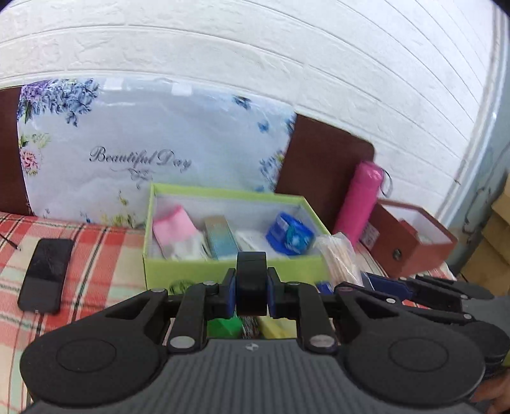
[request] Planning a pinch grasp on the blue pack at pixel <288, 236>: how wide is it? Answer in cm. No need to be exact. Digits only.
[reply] 8
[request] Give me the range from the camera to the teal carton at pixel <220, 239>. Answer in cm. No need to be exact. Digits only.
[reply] 37
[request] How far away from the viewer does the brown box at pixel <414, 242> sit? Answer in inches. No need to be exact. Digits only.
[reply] 16
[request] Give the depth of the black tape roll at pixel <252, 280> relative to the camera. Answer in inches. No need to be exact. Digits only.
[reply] 5
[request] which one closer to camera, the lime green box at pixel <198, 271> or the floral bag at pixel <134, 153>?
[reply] lime green box
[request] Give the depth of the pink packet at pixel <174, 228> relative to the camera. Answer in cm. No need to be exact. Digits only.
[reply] 38
